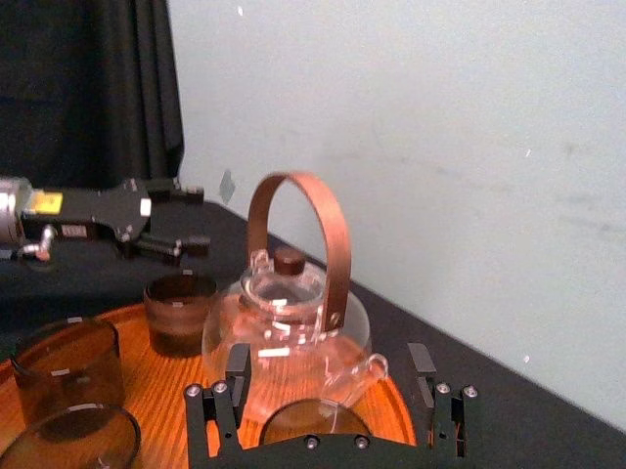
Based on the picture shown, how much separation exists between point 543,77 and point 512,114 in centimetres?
3.9

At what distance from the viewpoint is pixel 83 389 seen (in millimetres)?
259

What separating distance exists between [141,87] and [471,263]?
2.796ft

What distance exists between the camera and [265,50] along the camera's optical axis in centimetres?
65.1

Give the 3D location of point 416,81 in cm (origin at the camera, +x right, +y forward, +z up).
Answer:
(11.6, 43.9, 18.2)

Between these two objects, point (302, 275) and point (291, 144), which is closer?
point (302, 275)

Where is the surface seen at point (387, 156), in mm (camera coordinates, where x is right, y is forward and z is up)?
(92, 488, 106)

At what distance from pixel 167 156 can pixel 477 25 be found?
32.07 inches

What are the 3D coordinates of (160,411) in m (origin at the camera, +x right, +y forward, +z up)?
(-0.122, 0.303, -0.136)

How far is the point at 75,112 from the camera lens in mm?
859

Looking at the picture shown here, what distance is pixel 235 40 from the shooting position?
721 millimetres

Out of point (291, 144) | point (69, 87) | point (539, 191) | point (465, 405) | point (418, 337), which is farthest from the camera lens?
point (69, 87)

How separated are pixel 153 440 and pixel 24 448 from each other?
0.089 meters

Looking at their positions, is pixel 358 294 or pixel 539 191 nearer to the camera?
pixel 539 191

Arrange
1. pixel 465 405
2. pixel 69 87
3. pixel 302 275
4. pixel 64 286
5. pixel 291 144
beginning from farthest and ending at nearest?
pixel 69 87 > pixel 291 144 > pixel 64 286 > pixel 302 275 > pixel 465 405

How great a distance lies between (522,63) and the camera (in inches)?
13.84

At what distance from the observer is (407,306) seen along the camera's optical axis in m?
0.501

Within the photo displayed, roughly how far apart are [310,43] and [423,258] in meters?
0.355

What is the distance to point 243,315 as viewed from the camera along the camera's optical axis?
0.302 m

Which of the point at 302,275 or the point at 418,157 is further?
the point at 418,157

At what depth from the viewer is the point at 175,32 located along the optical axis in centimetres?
92.2

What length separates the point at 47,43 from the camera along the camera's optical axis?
0.789 m

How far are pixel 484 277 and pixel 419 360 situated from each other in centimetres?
28.4
